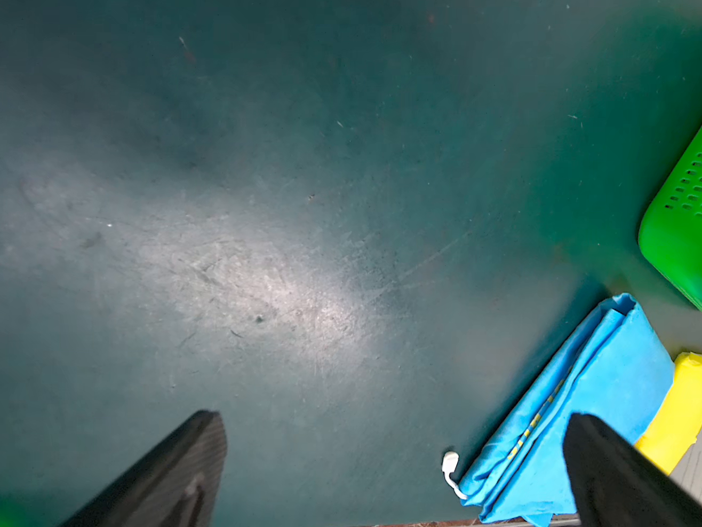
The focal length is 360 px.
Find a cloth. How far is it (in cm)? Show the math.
Location: (609, 374)
Edges: (493, 522), (652, 329)
Size in pixels = sqrt((652 - 493)**2 + (522 - 329)**2) = 250 px
Actual size ~ 22.2 cm
Distance = focal length * actual size / size in pixels = 360 * 22.2 / 250 = 32.0 cm
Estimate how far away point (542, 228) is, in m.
0.250
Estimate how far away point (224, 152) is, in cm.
14.5
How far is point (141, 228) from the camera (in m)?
0.142
